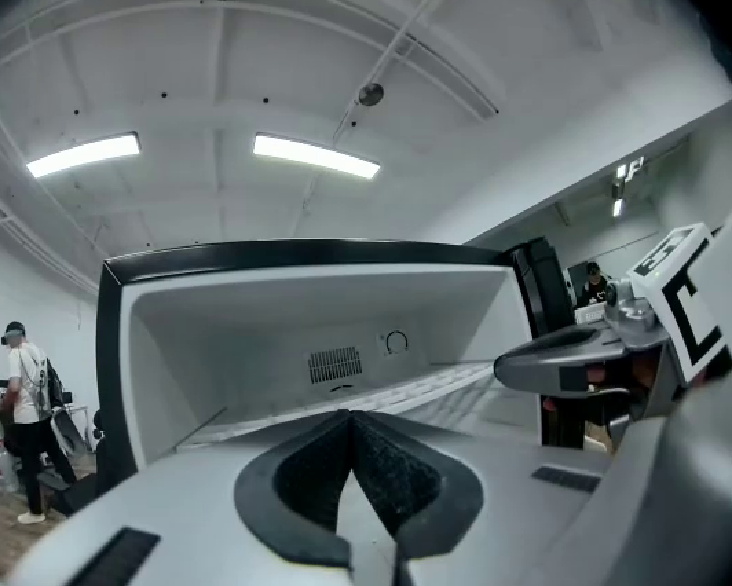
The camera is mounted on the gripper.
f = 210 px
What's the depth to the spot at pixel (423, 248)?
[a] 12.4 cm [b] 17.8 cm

b

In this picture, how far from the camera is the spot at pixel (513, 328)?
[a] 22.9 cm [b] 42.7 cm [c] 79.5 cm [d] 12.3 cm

a

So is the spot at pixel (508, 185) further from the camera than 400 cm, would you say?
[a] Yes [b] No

b

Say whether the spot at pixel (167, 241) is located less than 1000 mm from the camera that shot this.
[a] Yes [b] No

b

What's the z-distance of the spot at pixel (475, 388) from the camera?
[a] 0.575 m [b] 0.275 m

b

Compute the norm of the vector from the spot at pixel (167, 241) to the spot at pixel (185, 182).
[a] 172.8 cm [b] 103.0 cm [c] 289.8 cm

a

